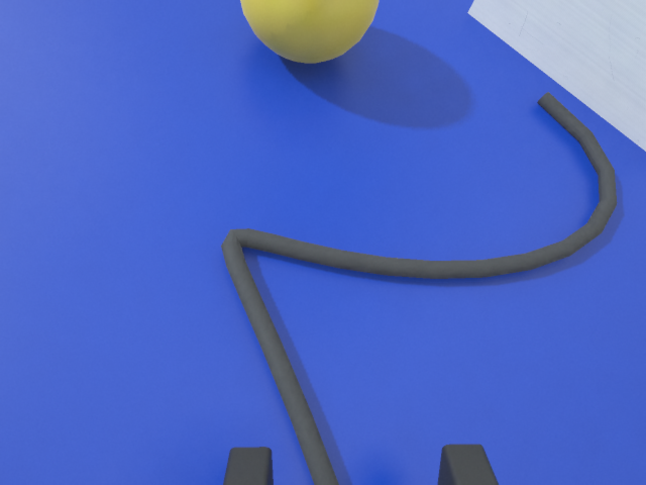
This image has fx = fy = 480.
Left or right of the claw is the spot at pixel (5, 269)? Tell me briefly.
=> The spot at pixel (5, 269)? left.
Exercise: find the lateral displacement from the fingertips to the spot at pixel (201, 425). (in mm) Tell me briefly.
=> 43mm left to line up with the spot at pixel (201, 425).
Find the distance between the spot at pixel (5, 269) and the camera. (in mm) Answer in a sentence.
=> It's 150mm away.
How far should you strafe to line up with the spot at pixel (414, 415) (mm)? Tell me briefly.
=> Best guess: 22mm right.
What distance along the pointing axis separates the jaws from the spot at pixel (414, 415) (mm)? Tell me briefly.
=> 32mm more.
